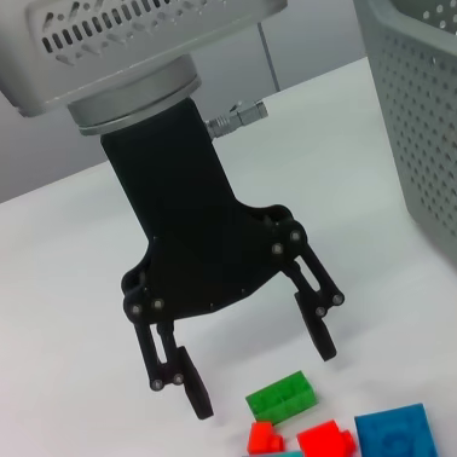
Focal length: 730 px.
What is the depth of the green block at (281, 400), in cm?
34.8
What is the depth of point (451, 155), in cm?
34.6
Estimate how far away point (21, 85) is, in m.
0.264
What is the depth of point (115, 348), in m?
0.444
